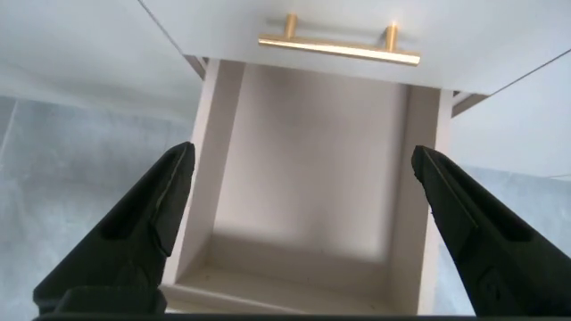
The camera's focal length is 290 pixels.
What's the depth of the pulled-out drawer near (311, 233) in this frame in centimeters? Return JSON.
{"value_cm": 50.2}

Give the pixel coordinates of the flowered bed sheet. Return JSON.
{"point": null}

